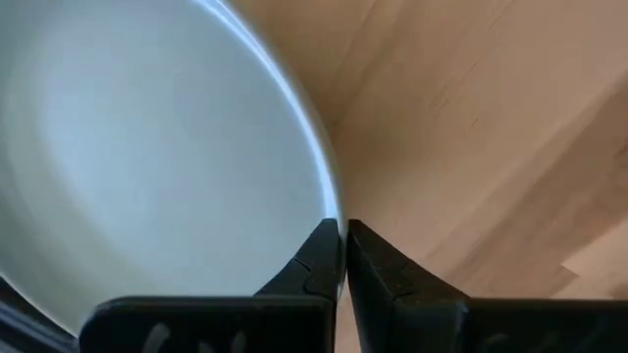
[INFO] depth to pixel (373,42) (centimeters): 11.2
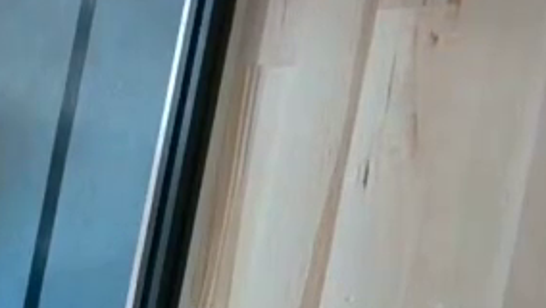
[INFO] depth to pixel (29,185) (centimeters): 187.5
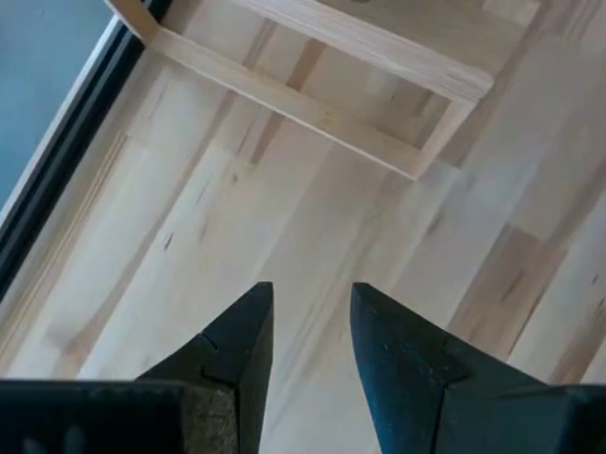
[INFO] depth to pixel (70,373) (centimeters): 32.0
